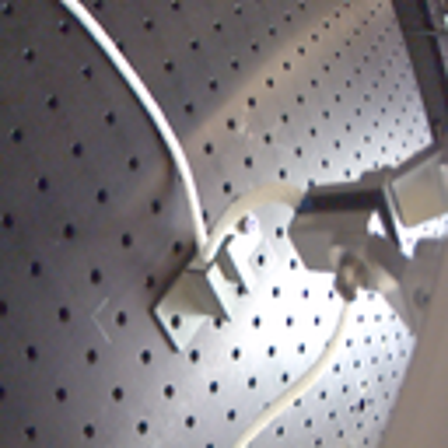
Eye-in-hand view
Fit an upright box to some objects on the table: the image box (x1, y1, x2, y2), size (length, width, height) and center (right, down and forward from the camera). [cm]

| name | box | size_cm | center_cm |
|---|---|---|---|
| metal bracket | [154, 228, 276, 350] | [10.0, 4.1, 2.9] | [0.5, 2.5, 23.7] |

